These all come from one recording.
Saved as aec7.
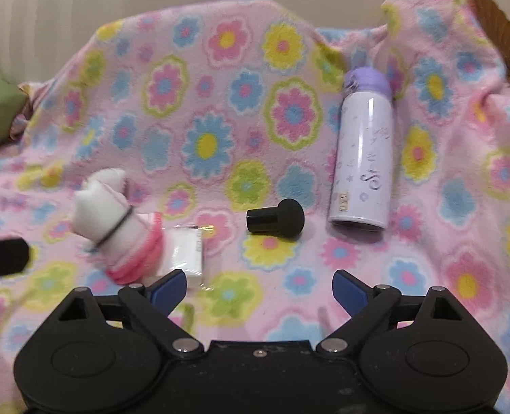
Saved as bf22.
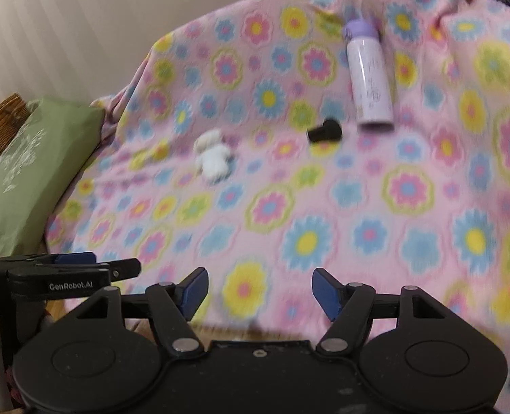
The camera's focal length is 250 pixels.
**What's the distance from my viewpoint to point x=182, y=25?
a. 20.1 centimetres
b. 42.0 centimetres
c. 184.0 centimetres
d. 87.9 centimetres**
b

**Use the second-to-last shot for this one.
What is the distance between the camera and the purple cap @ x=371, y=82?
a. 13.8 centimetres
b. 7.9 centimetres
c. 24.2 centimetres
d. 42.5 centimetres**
c

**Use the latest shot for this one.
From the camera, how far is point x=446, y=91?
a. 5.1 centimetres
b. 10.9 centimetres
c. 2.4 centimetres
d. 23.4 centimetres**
d

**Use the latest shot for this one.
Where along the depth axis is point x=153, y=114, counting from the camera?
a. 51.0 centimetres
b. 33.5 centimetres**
a

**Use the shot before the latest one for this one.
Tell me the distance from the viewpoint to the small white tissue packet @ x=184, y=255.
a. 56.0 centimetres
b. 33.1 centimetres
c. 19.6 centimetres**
c

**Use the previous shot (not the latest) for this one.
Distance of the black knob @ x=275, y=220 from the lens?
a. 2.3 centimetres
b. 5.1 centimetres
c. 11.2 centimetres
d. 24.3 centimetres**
d

